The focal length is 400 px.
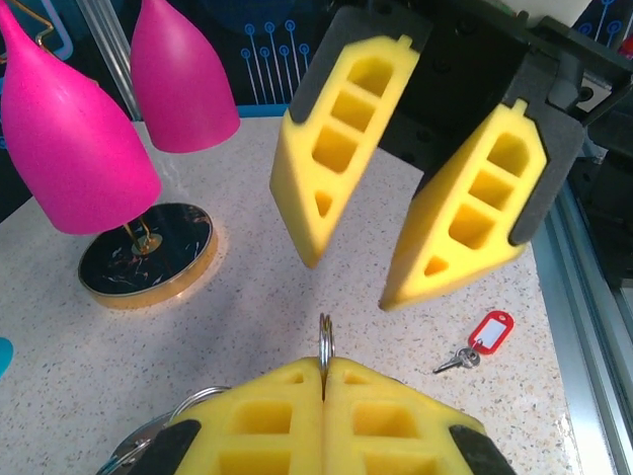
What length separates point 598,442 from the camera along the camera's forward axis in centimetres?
26.1

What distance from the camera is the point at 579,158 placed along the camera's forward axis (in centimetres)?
46.5

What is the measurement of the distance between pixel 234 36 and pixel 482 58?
0.66m

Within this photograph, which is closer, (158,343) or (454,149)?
(454,149)

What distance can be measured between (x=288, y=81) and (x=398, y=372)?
1.890 ft

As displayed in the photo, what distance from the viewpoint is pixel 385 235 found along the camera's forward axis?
1.426 ft

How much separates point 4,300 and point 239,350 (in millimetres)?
303

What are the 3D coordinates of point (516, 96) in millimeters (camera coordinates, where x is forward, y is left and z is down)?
(108, -55, -39)

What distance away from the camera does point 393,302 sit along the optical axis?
0.342ft

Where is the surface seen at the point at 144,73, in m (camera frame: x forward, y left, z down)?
(0.310, 0.136, -0.129)

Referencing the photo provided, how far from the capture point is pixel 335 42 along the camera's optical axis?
0.11 m

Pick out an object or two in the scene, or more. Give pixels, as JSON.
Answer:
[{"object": "thin silver ring", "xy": [325, 344]}]

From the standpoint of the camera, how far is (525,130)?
0.350 ft

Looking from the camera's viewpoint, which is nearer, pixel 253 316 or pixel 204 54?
pixel 204 54

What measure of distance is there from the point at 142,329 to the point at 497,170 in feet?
1.23

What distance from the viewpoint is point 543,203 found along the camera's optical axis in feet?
0.34

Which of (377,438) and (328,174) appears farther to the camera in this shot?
(328,174)

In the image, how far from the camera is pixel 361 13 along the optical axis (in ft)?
0.36
